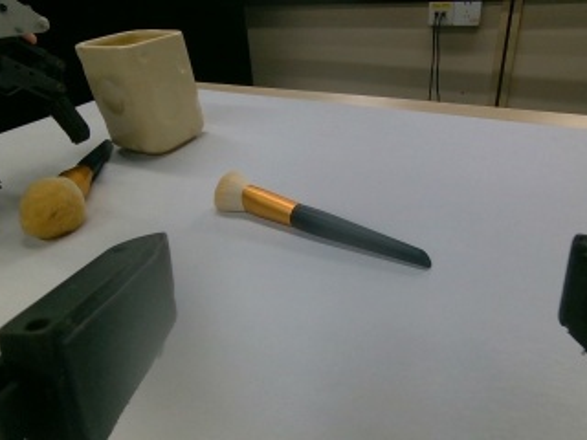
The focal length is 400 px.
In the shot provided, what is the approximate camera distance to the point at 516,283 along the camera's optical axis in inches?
8.39

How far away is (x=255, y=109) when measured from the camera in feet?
1.72

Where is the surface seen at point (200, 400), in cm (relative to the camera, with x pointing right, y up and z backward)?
(-4.1, -8.2, -18.5)

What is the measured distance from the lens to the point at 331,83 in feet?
5.40

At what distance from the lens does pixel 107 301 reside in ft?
0.22

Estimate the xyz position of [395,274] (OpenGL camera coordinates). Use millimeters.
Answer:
(61, -32, -234)

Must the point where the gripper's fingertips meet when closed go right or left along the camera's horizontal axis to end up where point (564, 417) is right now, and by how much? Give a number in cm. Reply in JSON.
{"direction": "right", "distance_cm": 9.0}

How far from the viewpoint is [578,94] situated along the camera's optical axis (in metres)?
1.24

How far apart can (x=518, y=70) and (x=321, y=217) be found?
1373 mm

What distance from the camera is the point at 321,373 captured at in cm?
18.6

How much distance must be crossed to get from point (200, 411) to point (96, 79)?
0.34 meters

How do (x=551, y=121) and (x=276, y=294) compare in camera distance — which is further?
(x=551, y=121)

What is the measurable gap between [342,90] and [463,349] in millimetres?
1577

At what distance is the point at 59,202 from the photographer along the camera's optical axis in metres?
0.31

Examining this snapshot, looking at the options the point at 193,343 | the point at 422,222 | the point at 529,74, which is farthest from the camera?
the point at 529,74

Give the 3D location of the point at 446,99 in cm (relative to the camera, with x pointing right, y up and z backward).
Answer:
(57.7, 45.2, -144.8)

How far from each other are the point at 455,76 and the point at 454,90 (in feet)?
0.17

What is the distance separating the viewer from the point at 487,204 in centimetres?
28.0

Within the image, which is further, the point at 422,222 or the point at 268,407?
the point at 422,222

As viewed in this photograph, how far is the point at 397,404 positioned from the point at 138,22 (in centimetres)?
113.8

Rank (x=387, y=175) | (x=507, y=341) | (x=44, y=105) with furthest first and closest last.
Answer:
1. (x=44, y=105)
2. (x=387, y=175)
3. (x=507, y=341)

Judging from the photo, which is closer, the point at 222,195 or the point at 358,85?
the point at 222,195

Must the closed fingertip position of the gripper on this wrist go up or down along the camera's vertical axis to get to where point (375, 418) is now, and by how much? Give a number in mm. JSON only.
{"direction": "down", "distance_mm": 77}

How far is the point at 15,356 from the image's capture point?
0.06 m

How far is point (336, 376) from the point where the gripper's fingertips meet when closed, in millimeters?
98

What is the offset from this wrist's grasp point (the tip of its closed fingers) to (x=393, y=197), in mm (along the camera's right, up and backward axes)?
(59, 24, -193)

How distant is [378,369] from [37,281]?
22.8cm
